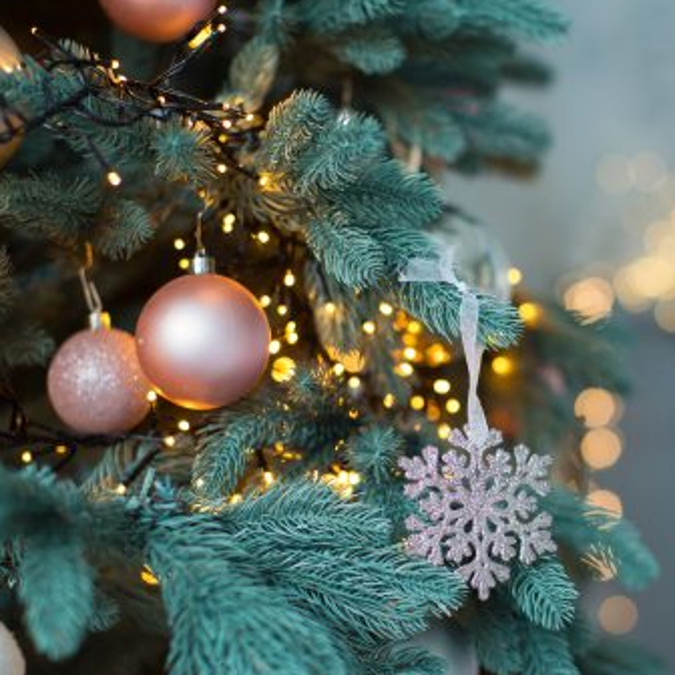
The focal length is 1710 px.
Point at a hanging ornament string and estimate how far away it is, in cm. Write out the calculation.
Pixel: (463, 326)
Edges: (442, 246), (485, 438)
Apparent size = √((485 - 442)² + (438 - 246)²) = 197 px
Real size ≈ 11.5 cm
Depth = focal length · real size / apparent size = 1710 · 11.5 / 197 = 99.8 cm
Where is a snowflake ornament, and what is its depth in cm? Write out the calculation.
Pixel: (479, 507)
Edges: (451, 434), (511, 573)
Apparent size = √((511 - 451)² + (573 - 434)²) = 151 px
Real size ≈ 9.0 cm
Depth = focal length · real size / apparent size = 1710 · 9.0 / 151 = 101.9 cm
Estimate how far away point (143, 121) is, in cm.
100.1
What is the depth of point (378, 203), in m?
1.016
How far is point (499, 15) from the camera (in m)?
1.168
